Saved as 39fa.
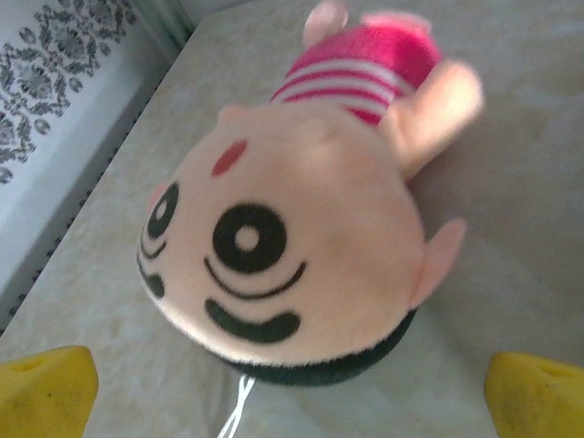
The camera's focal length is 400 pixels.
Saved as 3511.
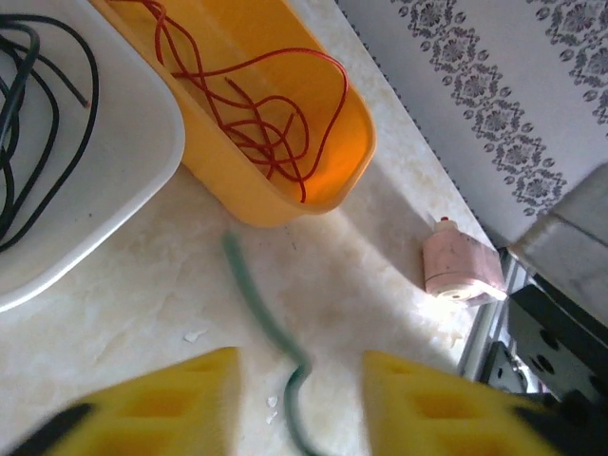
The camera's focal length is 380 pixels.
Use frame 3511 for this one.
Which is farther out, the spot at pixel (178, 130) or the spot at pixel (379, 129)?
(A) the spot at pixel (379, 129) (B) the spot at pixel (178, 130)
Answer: A
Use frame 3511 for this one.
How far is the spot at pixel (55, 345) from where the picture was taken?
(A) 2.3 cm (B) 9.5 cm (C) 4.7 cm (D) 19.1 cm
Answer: D
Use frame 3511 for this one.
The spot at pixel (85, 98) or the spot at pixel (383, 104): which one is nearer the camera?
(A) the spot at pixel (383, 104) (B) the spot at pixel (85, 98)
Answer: B
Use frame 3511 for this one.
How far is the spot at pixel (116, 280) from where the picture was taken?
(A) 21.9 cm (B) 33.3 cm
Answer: A
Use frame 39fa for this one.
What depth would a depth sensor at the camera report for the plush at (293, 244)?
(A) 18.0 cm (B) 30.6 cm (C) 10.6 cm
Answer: C
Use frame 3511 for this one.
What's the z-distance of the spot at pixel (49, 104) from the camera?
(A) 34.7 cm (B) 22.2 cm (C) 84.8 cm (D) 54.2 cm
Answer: B
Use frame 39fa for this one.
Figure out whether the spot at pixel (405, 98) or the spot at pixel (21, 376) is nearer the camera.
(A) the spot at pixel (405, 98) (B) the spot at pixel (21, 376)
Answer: B
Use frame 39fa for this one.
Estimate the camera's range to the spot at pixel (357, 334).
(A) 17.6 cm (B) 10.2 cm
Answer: B
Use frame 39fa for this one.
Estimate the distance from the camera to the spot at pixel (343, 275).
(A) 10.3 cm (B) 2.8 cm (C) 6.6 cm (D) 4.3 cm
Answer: A
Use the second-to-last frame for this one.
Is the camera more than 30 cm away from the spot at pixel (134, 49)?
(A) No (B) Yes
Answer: B
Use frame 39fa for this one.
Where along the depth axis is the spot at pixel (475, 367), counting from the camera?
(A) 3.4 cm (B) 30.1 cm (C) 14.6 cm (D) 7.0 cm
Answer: C
